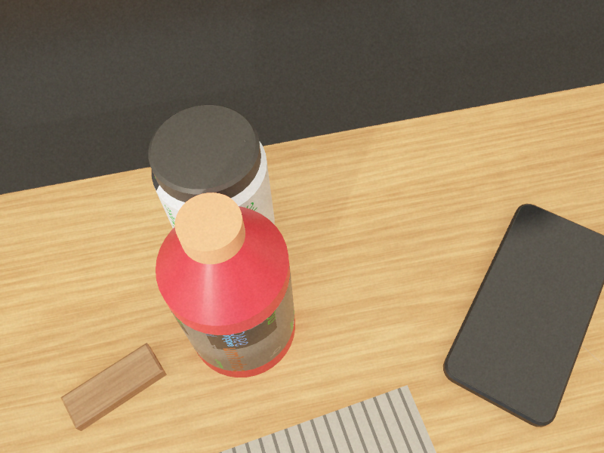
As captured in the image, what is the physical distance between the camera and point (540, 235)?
0.39m

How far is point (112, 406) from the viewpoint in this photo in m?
0.34

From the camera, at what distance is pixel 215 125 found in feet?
1.10

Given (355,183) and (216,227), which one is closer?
(216,227)

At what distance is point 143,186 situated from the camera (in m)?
0.43

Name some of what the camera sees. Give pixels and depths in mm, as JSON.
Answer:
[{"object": "block", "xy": [112, 386], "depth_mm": 346}, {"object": "phone", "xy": [530, 315], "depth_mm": 365}]

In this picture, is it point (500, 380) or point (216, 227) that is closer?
point (216, 227)

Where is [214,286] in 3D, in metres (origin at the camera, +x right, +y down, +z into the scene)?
(-0.040, 0.028, 0.267)

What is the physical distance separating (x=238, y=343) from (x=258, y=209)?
0.09 meters

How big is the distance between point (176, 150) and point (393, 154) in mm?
181

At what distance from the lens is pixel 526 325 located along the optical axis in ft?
1.19

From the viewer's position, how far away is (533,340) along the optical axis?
357mm

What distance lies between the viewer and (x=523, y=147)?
0.44 meters

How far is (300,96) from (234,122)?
0.24 m

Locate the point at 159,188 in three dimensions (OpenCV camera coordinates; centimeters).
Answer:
(-8.3, -2.2, 33.6)

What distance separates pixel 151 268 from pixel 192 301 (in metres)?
0.14

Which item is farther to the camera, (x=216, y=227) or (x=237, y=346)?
(x=237, y=346)

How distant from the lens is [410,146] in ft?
1.45
